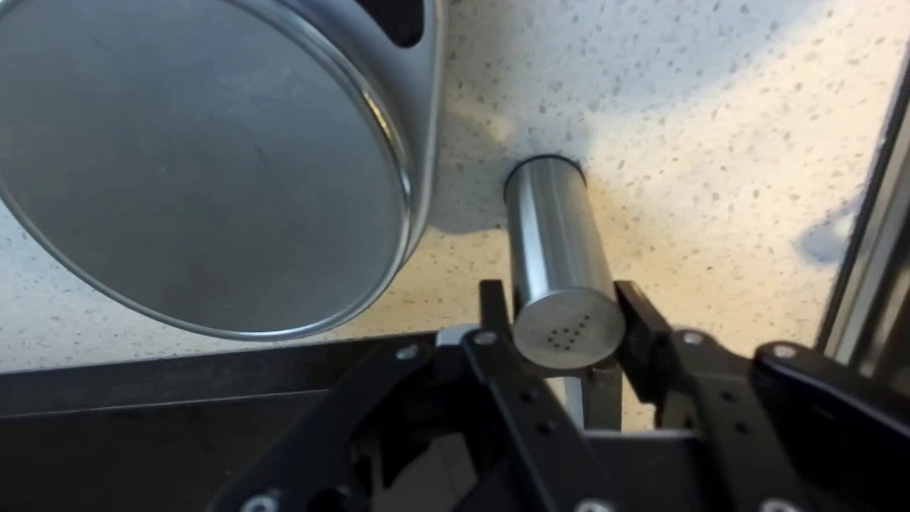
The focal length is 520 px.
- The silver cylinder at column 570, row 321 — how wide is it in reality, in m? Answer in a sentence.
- To fit around the silver cylinder at column 570, row 321, the fingers should spread 0.029 m.
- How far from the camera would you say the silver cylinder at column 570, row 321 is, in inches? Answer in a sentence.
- The silver cylinder at column 570, row 321 has a depth from the camera of 6.1 in.
